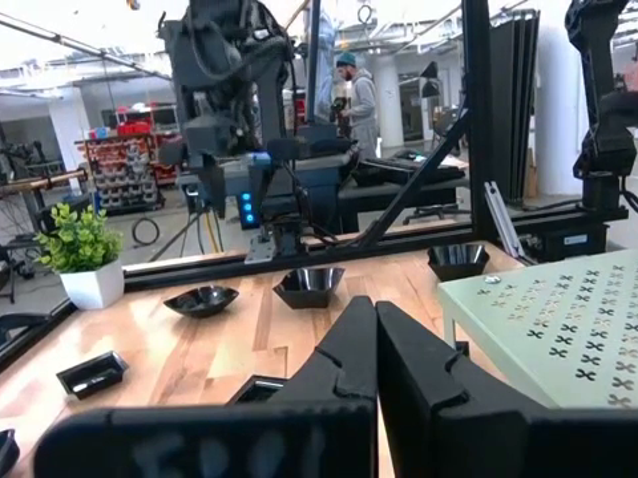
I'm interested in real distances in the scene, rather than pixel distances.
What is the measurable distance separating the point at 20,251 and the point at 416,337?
15.681 ft

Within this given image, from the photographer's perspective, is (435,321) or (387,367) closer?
(387,367)

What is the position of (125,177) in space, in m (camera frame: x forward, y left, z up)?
(4.420, 1.938, 0.621)

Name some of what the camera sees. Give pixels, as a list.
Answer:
- person (363, 98)

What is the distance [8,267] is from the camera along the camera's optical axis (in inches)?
148.33

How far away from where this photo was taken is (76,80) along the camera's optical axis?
4271mm

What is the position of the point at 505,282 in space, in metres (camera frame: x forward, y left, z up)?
(0.254, -0.113, -0.026)

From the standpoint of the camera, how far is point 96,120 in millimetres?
4391

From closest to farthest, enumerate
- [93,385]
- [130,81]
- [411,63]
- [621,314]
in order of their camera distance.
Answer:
1. [621,314]
2. [93,385]
3. [411,63]
4. [130,81]

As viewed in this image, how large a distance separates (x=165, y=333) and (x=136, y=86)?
4.382 meters

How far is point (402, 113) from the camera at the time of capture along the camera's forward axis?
3.996 metres

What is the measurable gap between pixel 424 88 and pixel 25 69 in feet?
12.403

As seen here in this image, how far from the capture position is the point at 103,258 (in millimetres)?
752

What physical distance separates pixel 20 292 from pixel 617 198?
3965mm

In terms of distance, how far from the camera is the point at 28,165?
4.177m

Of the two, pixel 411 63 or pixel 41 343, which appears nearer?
pixel 41 343

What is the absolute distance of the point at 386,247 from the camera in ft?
2.701

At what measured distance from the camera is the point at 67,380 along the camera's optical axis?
19.92 inches
